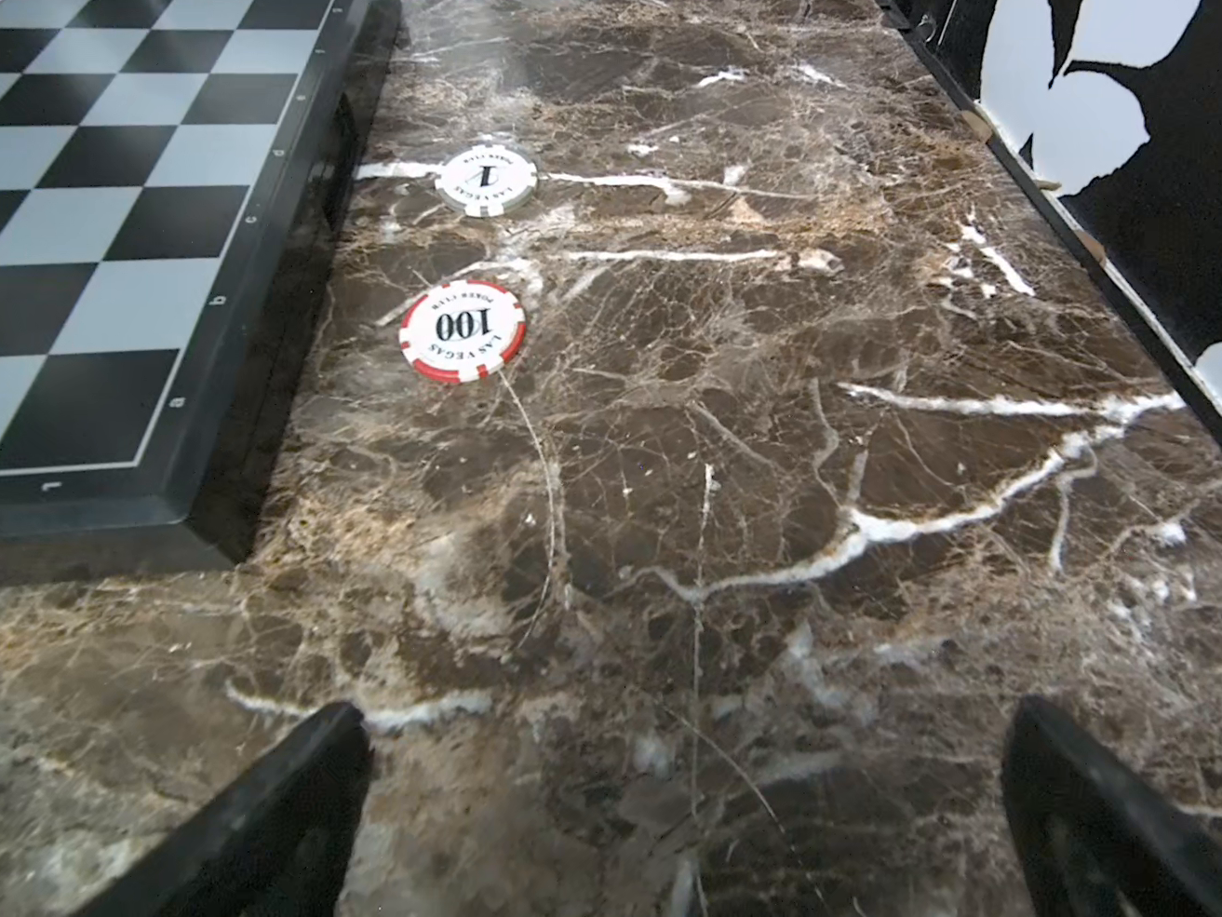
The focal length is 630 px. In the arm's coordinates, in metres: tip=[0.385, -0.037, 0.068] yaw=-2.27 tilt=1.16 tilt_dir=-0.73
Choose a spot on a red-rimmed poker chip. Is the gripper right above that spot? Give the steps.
Red-rimmed poker chip: pixel (463, 333)
Where the gripper would land: (659, 792)
Offset right in the image ≈ -0.067 m
Offset up in the image ≈ 0.116 m
Image right, in the arm's axes = (cos(yaw), sin(yaw)) = (cos(-2.27), sin(-2.27)) = (-0.644, -0.765)
Image up, in the arm's axes = (-sin(yaw), cos(yaw)) = (0.765, -0.644)
Move = offset right * image right + offset up * image up = -0.067 * (-0.644, -0.765) + 0.116 * (0.765, -0.644) = (0.132, -0.023) m
New position = tip + move = (0.385, -0.037) + (0.132, -0.023) = (0.517, -0.060) m
Distance to move = sqrt(0.132^2 + (-0.023)^2) = 0.134 m
Lined up (within 0.02 m)? 0.134 >= 0.02, so no
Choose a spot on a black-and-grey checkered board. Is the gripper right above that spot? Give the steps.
Black-and-grey checkered board: pixel (31, 206)
Where the gripper would land: (659, 792)
Offset right in the image ≈ -0.189 m
Offset up in the image ≈ 0.127 m
Image right, in the arm's axes = (cos(yaw), sin(yaw)) = (cos(-2.27), sin(-2.27)) = (-0.644, -0.765)
Image up, in the arm's axes = (-sin(yaw), cos(yaw)) = (0.765, -0.644)
Move = offset right * image right + offset up * image up = -0.189 * (-0.644, -0.765) + 0.127 * (0.765, -0.644) = (0.219, 0.063) m
New position = tip + move = (0.385, -0.037) + (0.219, 0.063) = (0.604, 0.026) m
Distance to move = sqrt(0.219^2 + 0.063^2) = 0.228 m
Lined up (within 0.02 m)? 0.228 >= 0.02, so no
